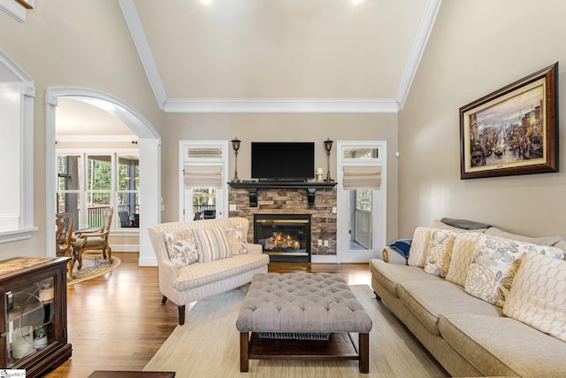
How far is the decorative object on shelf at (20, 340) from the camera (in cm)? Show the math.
Edge pixels: (21, 327), (21, 358)
Physical size ≈ 22.8 cm
Apparent size = 358 - 327 = 31 px
Focal length ≈ 250 px
Depth = focal length * physical size / apparent size = 250 * 22.8 / 31 = 183.9 cm
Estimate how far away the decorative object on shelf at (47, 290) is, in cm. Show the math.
Edge pixels: (46, 279), (46, 301)
Physical size ≈ 18.2 cm
Apparent size = 301 - 279 = 22 px
Depth = focal length * physical size / apparent size = 250 * 18.2 / 22 = 206.8 cm
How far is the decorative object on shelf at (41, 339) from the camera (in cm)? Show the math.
Edge pixels: (40, 326), (40, 349)
Physical size ≈ 17.6 cm
Apparent size = 349 - 326 = 23 px
Depth = focal length * physical size / apparent size = 250 * 17.6 / 23 = 191.3 cm
